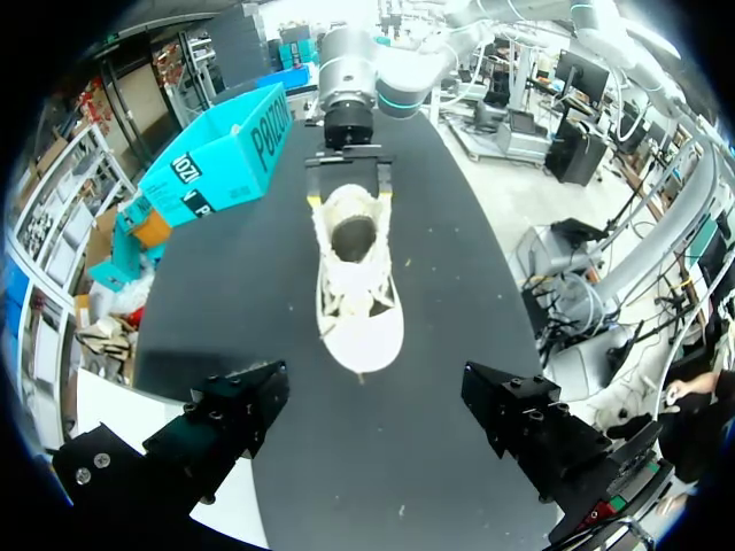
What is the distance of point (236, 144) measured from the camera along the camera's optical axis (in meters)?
0.316

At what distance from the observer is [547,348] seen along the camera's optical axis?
822mm

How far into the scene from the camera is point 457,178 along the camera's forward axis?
43.2 centimetres

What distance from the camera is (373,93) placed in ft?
1.031

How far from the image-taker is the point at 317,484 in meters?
0.201

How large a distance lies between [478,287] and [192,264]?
48.9cm

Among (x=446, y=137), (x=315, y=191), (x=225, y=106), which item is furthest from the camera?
(x=446, y=137)

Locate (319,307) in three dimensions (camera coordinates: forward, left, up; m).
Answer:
(0.267, 0.061, -0.028)

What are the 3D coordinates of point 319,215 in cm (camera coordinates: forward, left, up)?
(26.8, 6.2, 7.7)

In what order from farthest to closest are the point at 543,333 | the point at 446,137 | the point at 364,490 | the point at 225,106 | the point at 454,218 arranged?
the point at 446,137 > the point at 543,333 > the point at 225,106 > the point at 454,218 > the point at 364,490

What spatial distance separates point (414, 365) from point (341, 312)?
10.7 centimetres

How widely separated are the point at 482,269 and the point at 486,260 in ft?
0.062

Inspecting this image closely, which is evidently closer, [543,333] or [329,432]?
[329,432]

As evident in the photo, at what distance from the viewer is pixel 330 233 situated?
11.02 inches

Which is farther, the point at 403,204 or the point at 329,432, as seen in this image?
the point at 403,204

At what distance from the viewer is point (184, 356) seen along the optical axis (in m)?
0.279

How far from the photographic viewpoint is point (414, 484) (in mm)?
199

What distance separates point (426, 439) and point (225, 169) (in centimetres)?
52.3

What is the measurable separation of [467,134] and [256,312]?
2.172 m

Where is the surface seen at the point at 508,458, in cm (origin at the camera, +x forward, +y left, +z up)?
(20.1, -16.1, -21.2)

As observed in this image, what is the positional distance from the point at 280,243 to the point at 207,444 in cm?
35.7

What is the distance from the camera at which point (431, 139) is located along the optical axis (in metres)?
0.513
